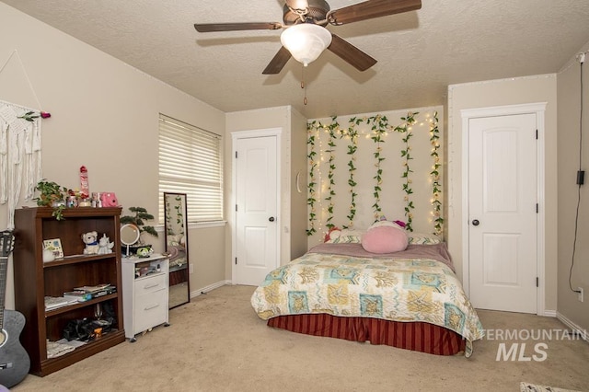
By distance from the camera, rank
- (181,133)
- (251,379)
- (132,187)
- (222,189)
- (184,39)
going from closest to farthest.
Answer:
(251,379)
(184,39)
(132,187)
(181,133)
(222,189)

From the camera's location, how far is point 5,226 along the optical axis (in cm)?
234

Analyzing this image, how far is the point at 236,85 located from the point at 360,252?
237 cm

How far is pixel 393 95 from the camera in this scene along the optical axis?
4172 mm

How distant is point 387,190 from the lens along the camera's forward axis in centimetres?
489

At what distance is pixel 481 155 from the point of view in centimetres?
376

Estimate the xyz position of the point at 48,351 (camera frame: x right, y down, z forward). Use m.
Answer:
(-1.71, 1.08, 2.34)

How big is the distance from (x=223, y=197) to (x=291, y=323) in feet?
8.01

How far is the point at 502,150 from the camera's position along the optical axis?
368 centimetres

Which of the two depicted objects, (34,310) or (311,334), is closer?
(34,310)

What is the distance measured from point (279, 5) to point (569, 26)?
2237 mm

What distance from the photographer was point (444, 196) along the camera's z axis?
415 centimetres

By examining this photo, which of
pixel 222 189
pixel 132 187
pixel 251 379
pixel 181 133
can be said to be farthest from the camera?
pixel 222 189

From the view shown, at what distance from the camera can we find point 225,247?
194 inches

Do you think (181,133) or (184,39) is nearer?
(184,39)

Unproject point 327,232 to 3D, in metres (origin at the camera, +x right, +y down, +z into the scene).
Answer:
(0.50, 0.56, 5.17)

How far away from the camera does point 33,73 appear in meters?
2.53

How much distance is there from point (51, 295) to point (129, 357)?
2.52 ft

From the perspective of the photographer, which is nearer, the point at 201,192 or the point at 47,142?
the point at 47,142

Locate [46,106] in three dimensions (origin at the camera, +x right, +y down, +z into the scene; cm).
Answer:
(-192, -70, 261)

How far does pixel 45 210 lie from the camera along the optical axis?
2.28m

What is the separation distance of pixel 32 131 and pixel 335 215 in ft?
12.4

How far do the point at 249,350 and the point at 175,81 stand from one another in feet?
9.47
